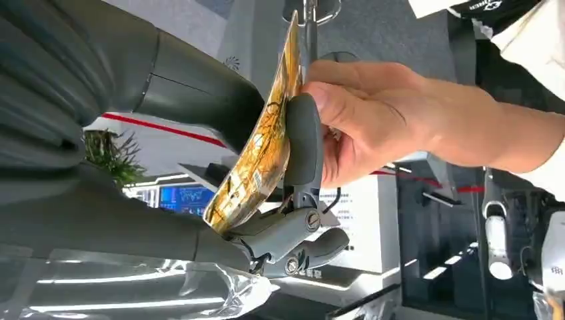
The depth of the surface at column 308, row 35 is 139 centimetres.
